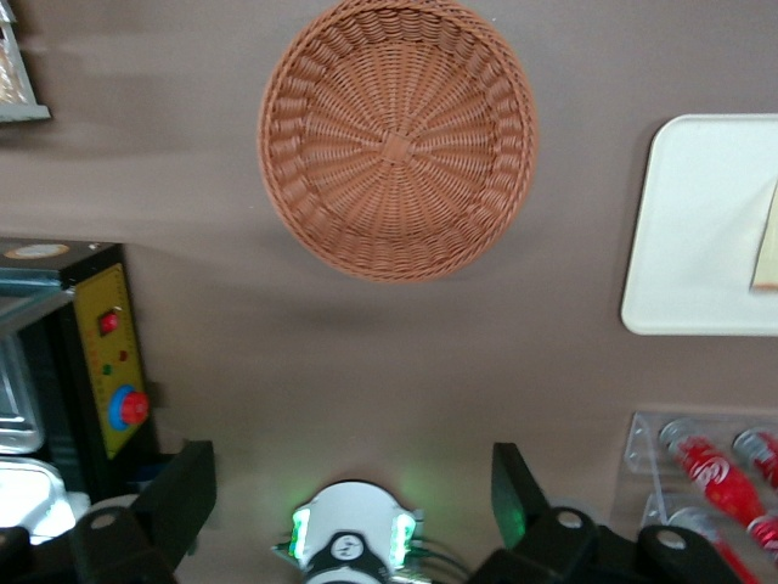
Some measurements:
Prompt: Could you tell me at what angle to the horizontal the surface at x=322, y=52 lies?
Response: 55 degrees

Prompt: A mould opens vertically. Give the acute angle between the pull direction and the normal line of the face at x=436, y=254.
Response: 52 degrees

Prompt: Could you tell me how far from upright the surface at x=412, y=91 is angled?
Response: 88 degrees

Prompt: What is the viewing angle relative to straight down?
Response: 21 degrees

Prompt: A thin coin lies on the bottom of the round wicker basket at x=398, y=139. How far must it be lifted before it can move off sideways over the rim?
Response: 4.7 centimetres

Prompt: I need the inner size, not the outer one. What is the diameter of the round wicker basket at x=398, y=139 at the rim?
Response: 27.4 centimetres

